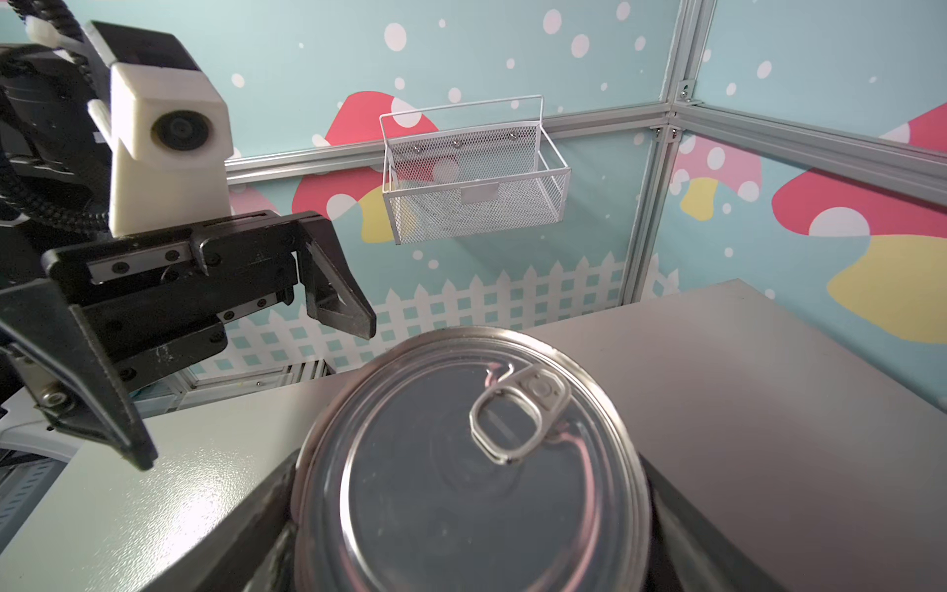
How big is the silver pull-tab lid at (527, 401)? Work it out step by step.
Real span ≈ 2.9 cm
Edge pixels: (481, 448), (557, 372)
Span in the image = sqrt((557 - 481)^2 + (448 - 372)^2) = 107 px
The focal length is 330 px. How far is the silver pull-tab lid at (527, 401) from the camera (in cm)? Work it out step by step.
Distance from the camera = focal length * real span / span in the image = 330 * 2.9 / 107 = 8.9 cm
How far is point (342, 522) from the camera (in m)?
0.074
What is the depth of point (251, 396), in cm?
24.8
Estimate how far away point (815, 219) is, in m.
0.402
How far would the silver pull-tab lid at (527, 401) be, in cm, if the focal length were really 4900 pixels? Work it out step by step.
Distance from the camera = focal length * real span / span in the image = 4900 * 2.9 / 107 = 132.8 cm
